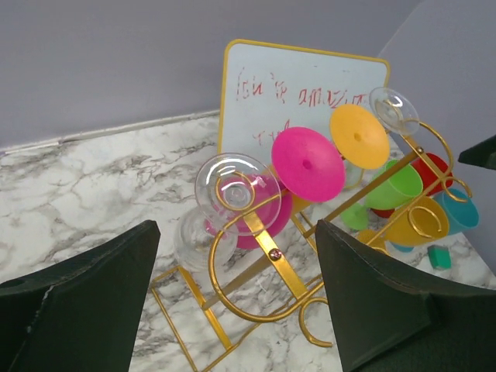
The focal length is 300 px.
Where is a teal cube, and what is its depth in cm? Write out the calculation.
Pixel: (439, 259)
Edge pixels: (439, 246), (439, 269)
Span in pixels = 269 - 246 = 23 px
True span ≈ 5.4 cm
Distance from the camera = focal length × true span / span in pixels = 300 × 5.4 / 23 = 70.4 cm
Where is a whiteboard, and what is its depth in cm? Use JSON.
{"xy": [280, 88], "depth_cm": 55.3}
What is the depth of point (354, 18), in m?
0.698
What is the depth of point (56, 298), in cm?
7.1
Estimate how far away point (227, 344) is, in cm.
45.5
